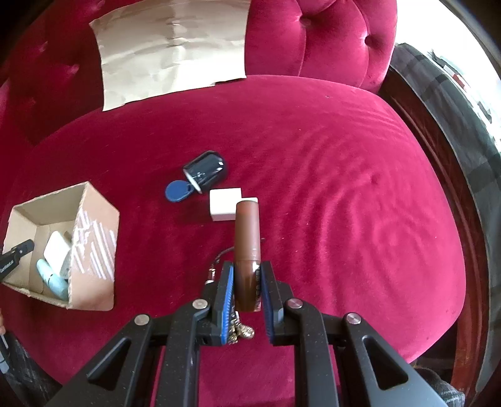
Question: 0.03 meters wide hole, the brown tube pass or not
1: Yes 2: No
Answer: 1

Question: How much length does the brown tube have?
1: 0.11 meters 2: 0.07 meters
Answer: 2

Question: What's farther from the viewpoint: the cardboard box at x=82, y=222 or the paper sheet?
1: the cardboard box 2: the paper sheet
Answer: 2

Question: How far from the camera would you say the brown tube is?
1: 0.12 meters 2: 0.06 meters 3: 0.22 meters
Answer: 1

